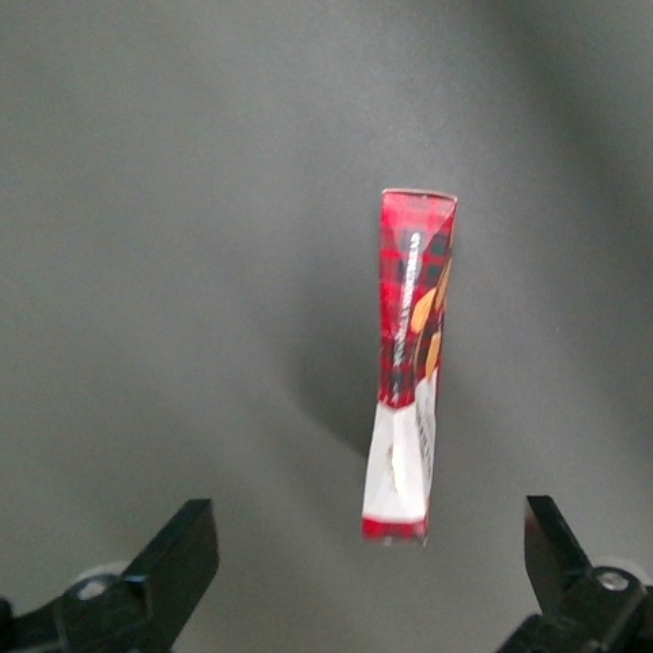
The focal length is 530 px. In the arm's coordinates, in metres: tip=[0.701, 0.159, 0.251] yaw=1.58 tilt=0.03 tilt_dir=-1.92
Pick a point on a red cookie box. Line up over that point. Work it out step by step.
Red cookie box: at (408, 403)
Spot straight below the gripper: (390, 389)
Gap right in the picture ≈ 0.011 m
Gap up in the picture ≈ -0.011 m
Picture right, in the arm's axes = (cos(yaw), sin(yaw)) = (cos(1.58), sin(1.58)) = (-0.009, 1.000)
Picture up, in the arm's axes = (-sin(yaw), cos(yaw)) = (-1.000, -0.009)
Move = gap right * picture right + gap up * picture up = 0.011 * (-0.009, 1.000) + (-0.011) * (-1.000, -0.009) = (0.011, 0.011) m
Goal = tip + move = (0.701, 0.159) + (0.011, 0.011) = (0.712, 0.170) m
Distance to move = sqrt(0.011^2 + 0.011^2) = 0.016 m
Already lined up (within 0.02 m)? 0.016 < 0.02, so yes
